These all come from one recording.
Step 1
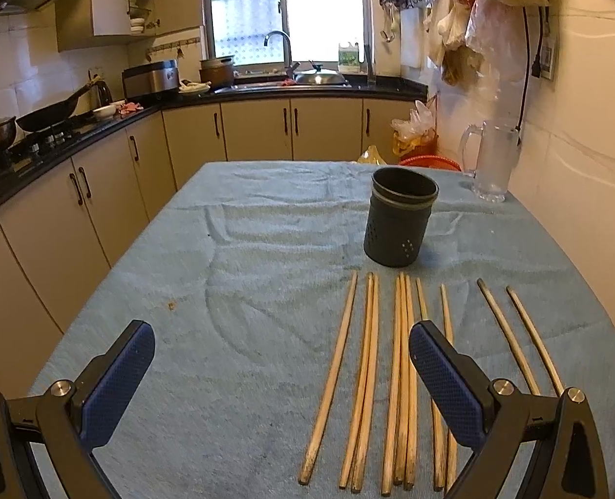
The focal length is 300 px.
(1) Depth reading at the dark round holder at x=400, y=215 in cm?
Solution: 31.7 cm
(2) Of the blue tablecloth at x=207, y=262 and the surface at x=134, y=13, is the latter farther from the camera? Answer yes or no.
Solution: Yes
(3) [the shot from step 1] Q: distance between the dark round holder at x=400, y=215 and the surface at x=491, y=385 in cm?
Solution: 26.5 cm
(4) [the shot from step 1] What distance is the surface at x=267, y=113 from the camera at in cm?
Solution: 139.3 cm
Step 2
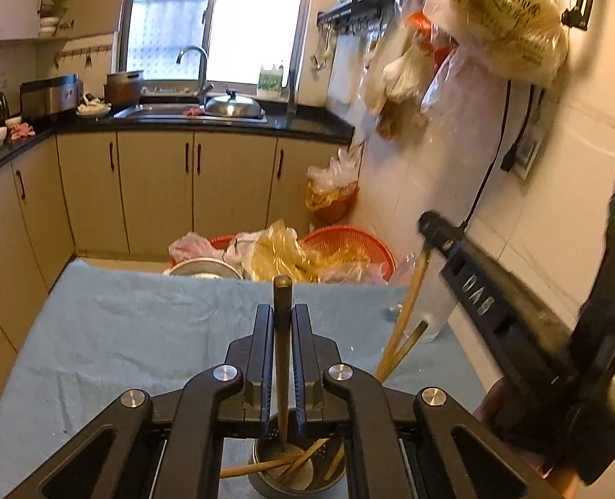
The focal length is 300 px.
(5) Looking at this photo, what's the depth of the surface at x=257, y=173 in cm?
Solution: 130.2 cm
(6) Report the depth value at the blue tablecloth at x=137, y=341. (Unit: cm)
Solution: 35.0 cm
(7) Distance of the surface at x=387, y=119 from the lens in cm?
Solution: 88.1 cm
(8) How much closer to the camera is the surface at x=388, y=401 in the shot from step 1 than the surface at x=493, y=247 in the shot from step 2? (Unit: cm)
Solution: 32.3 cm
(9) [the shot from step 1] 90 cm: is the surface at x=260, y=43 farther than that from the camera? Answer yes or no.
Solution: Yes
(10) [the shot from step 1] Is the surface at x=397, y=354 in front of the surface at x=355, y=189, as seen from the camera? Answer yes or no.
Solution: Yes
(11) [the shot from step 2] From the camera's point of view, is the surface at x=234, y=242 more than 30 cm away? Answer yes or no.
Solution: Yes
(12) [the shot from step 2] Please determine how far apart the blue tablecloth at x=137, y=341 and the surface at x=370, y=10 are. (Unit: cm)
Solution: 132.3 cm
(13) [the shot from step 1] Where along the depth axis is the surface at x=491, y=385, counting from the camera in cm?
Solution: 6.7 cm
